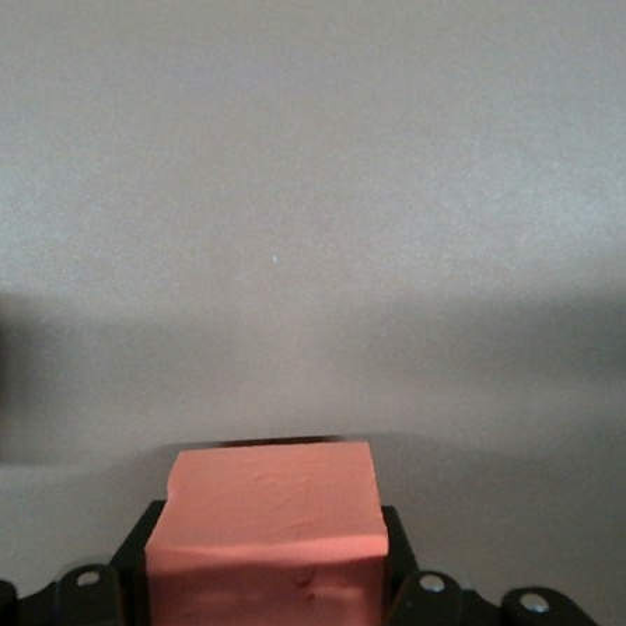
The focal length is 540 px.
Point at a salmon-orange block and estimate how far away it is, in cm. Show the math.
Position in the image: (269, 553)
Edge pixels: (144, 556), (387, 556)
Span in pixels = 387 − 144 = 243 px
Real span ≈ 5.5 cm
Depth = focal length × real span ÷ span in pixels = 540 × 5.5 ÷ 243 = 12.2 cm
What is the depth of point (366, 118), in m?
0.18
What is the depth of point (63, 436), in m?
0.19
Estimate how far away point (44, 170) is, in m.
0.18
